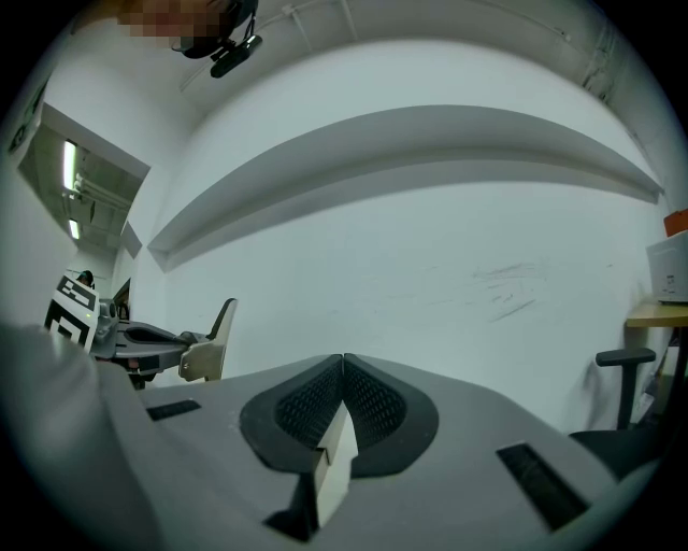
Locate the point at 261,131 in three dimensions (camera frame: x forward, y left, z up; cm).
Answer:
(40.9, 27.8, 48.6)

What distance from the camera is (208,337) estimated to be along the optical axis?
0.176m

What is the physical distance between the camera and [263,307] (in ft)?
1.524

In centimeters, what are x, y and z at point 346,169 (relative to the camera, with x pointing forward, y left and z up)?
(46.5, -1.0, 33.7)

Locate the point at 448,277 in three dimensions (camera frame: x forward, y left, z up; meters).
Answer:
(0.344, -0.249, -0.005)

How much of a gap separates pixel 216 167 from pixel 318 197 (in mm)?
435

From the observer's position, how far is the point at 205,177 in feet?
1.530

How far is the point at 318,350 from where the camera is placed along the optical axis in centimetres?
39.8

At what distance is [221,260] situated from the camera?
21.95 inches

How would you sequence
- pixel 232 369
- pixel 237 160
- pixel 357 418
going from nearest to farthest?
1. pixel 357 418
2. pixel 237 160
3. pixel 232 369

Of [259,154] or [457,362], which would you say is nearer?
[457,362]

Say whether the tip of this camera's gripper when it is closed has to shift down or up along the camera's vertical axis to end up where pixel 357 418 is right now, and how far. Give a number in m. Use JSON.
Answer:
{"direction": "down", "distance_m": 0.040}

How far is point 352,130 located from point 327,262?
14.29 inches

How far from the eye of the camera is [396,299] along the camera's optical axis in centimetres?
36.9

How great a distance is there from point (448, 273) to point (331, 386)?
0.368 m

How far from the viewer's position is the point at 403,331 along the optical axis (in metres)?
0.352

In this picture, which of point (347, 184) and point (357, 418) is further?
point (347, 184)

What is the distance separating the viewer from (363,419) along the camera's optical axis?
0.079 metres

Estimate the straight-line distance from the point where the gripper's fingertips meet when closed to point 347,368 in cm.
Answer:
1.6

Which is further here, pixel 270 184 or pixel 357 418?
pixel 270 184

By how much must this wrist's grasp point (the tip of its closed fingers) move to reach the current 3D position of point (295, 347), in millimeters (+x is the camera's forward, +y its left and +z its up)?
(310, 127, -147)

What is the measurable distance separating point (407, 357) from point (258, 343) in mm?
431

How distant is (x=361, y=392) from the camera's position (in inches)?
3.33

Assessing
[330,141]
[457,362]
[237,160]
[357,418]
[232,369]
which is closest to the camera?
[357,418]

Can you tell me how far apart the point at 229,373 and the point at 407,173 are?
89.7 cm

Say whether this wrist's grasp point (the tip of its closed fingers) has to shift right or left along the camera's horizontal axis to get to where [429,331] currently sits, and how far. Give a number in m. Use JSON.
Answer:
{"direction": "right", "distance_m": 0.205}

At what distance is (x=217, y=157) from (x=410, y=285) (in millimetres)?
847
